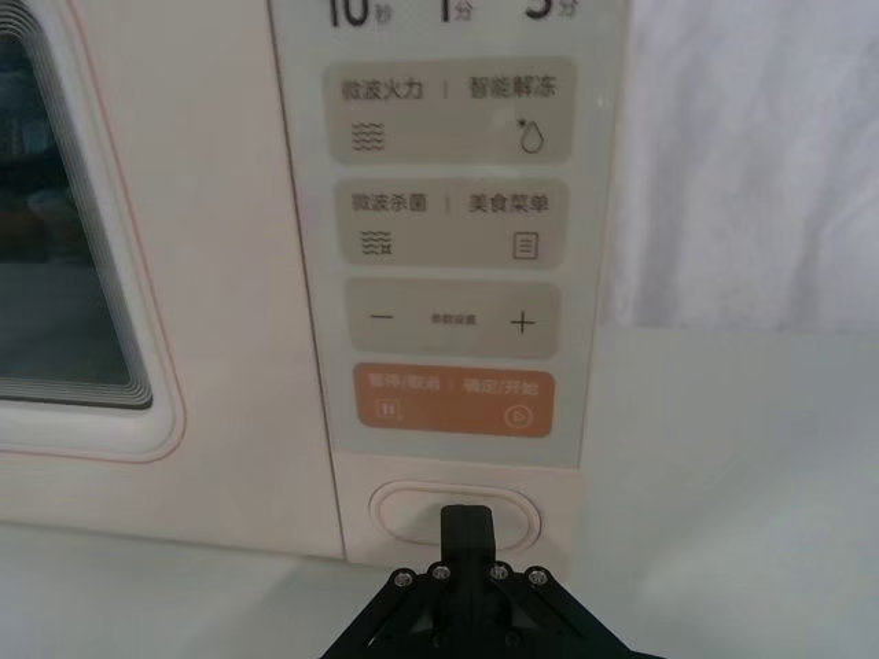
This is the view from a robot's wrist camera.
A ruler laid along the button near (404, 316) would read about 6 cm.
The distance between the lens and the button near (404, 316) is 15 cm.
